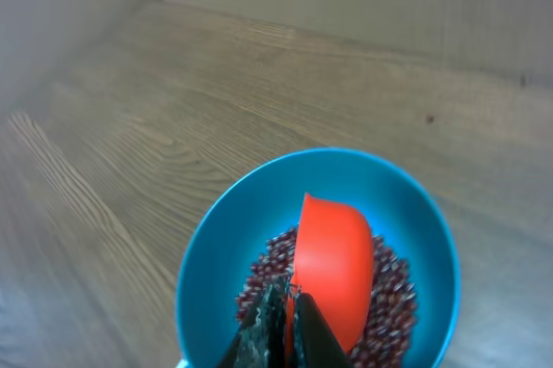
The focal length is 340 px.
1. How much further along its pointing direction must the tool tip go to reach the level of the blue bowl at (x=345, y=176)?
15.2 centimetres ahead.
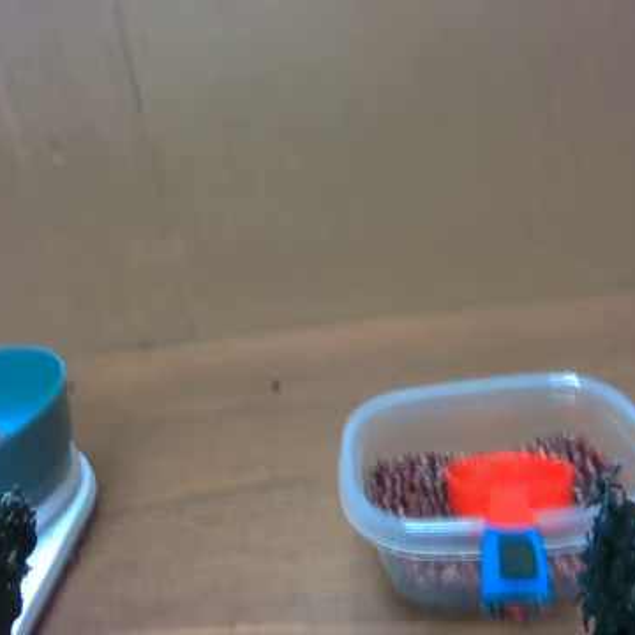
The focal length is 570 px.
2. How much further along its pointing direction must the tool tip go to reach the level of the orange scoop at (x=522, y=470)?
18.1 centimetres ahead.
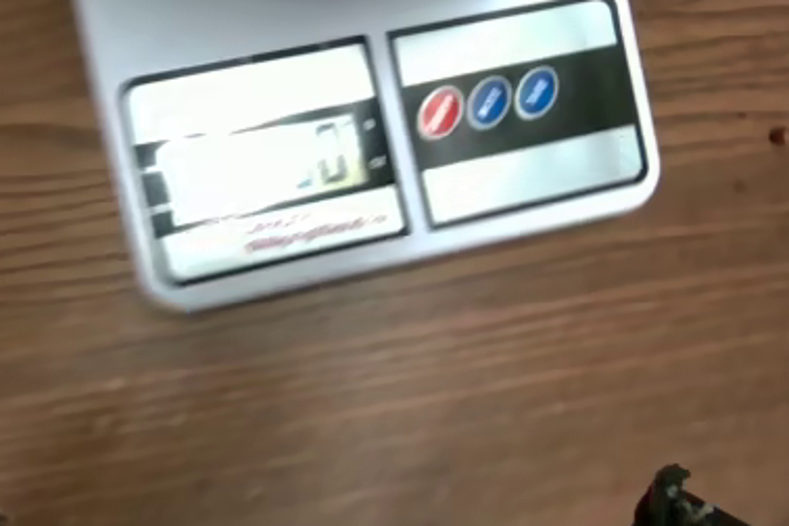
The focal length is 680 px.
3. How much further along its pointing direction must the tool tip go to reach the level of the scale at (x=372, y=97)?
11.8 centimetres ahead.
